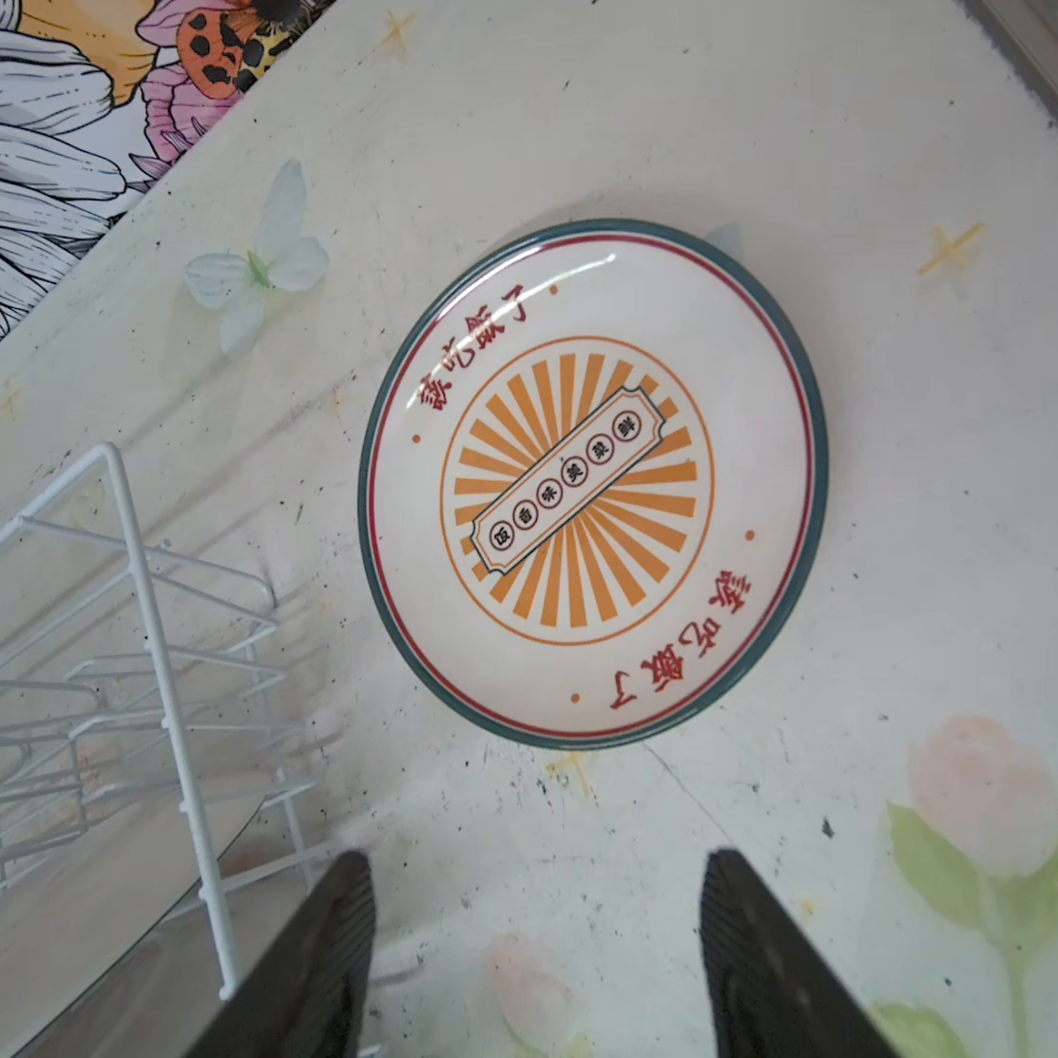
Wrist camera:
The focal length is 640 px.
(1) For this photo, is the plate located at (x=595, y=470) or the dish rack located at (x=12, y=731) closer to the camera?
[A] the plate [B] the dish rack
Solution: A
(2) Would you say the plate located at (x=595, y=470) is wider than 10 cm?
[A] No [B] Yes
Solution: B
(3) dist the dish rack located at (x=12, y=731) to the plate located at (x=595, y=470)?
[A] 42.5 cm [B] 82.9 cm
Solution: A
